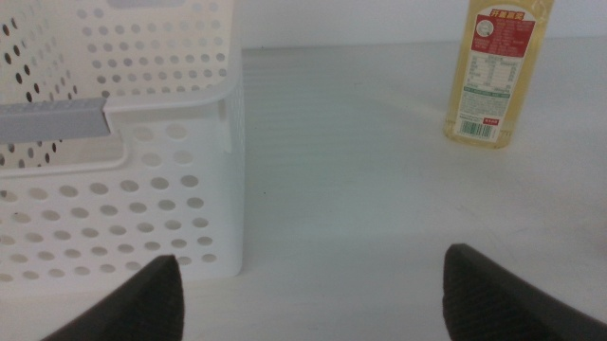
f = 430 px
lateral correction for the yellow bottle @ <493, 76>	right
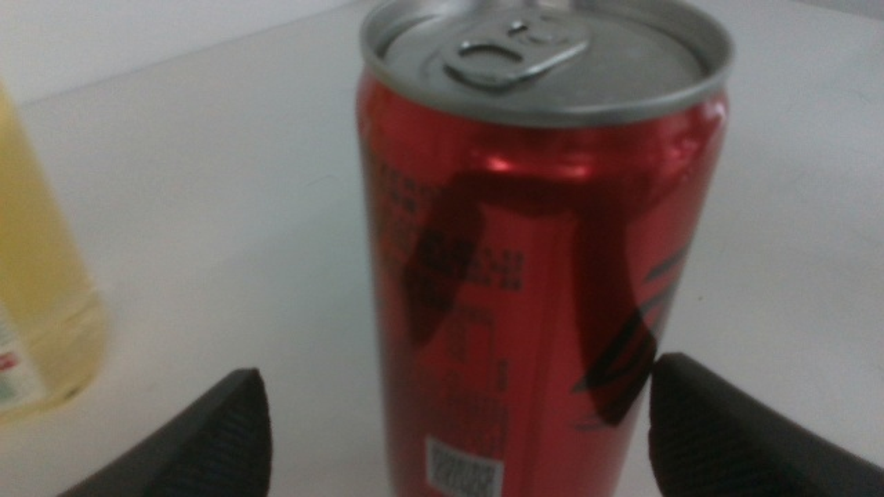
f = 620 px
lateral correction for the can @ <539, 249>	right
